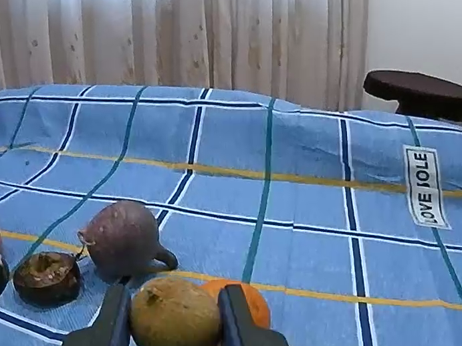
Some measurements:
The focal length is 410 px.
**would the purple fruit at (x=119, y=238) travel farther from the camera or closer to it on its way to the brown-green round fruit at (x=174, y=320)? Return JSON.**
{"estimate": "closer"}

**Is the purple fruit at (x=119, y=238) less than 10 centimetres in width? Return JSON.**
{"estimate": true}

